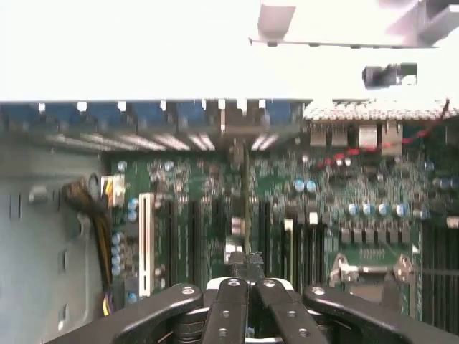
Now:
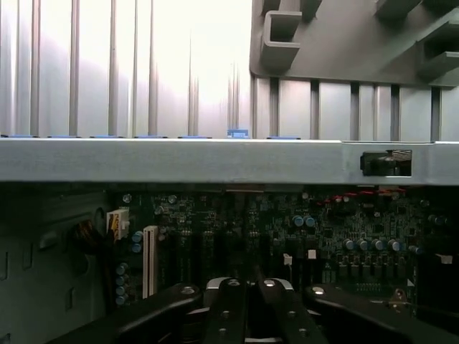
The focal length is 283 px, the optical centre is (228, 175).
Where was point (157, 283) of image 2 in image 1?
[154, 253]
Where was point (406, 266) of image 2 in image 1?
[410, 232]
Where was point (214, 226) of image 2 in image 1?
[212, 193]
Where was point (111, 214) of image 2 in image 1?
[105, 179]
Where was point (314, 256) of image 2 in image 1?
[315, 221]
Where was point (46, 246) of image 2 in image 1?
[35, 200]
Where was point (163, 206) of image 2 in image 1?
[159, 174]
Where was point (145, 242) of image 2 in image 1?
[140, 209]
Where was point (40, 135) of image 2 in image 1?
hidden
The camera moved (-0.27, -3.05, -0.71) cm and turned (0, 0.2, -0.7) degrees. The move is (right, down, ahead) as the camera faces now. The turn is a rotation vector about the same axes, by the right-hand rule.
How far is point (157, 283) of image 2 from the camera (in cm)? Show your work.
In image 1: (154, 253)
Lens distortion: small
Without the rotation = (154, 253) rotated by (0, -0.2, 0.7) degrees = (152, 252)
Shift in y = 252 − 283 = -31 px
Pixels from centre = 252 − 175 = 77 px
Depth = (focal length × move down − pixels from centre × move ahead) ÷ shift = (283 × (-3.05) − 77 × (-0.71)) ÷ (-31) = (-863.15 − (-54.67)) ÷ (-31) = -808.48 ÷ (-31) = 26.1 cm
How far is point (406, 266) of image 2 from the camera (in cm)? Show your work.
In image 1: (410, 232)
Lens distortion: small
Without the rotation = (410, 232) rotated by (0, -0.2, 0.7) degrees = (408, 234)
Shift in y = 234 − 266 = -32 px
Pixels from centre = 234 − 175 = 59 px
Depth = (focal length × move down − pixels from centre × move ahead) ÷ shift = (283 × (-3.05) − 59 × (-0.71)) ÷ (-32) = (-863.15 − (-41.89)) ÷ (-32) = -821.26 ÷ (-32) = 25.7 cm
